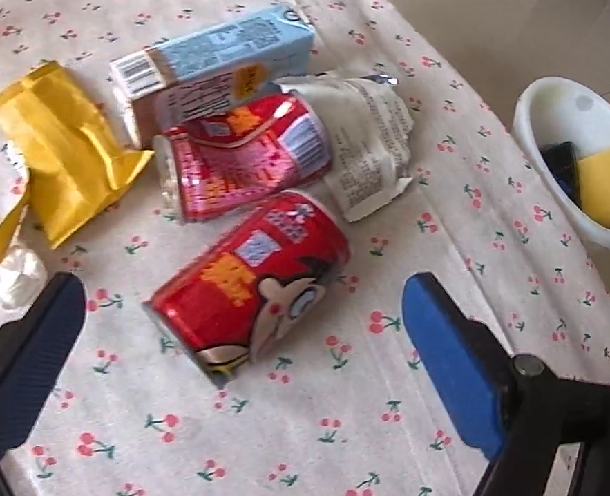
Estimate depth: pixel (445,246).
244 mm from the camera.
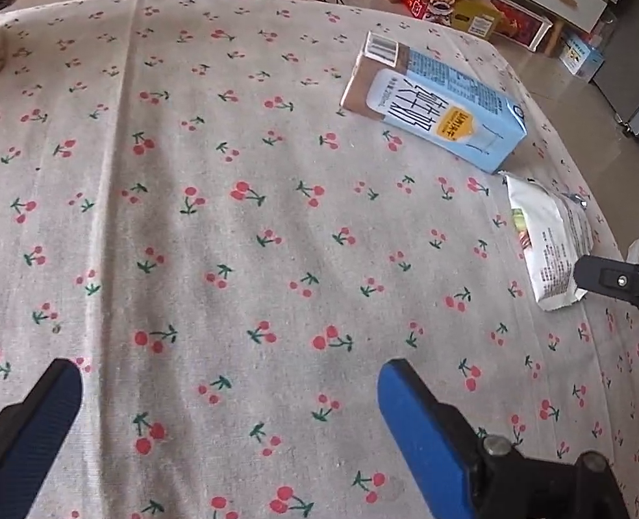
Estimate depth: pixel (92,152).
183 mm from the camera.
